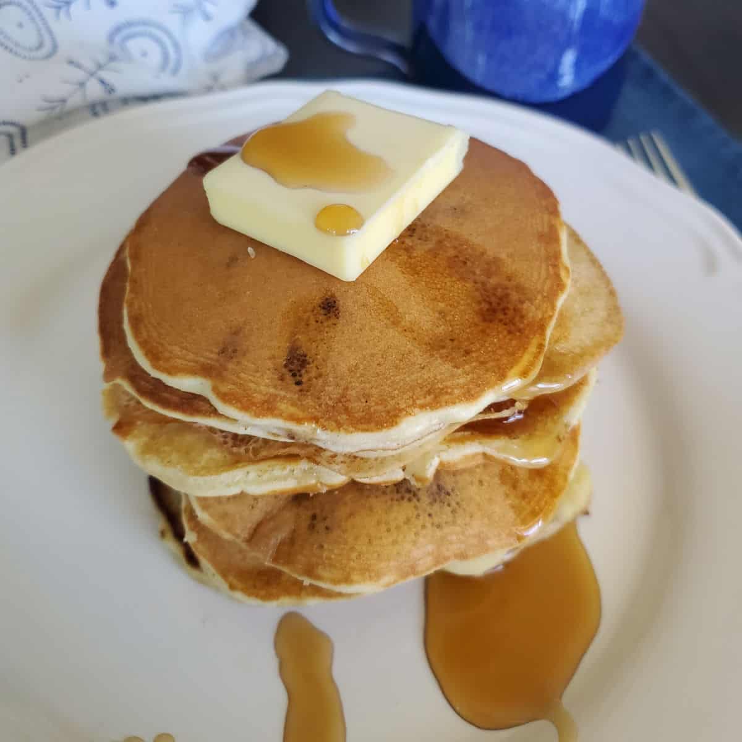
How wide must the gripper open to fit around the pat of butter, in cm? 3
Determine the length of the bottom pancake near (289, 589). Report lengths in cm. 8
What is the real-world size of the top pancake near (362, 327) at its longest, in cm? 8
Sanity check: how long is the pat of butter really, in cm? 5
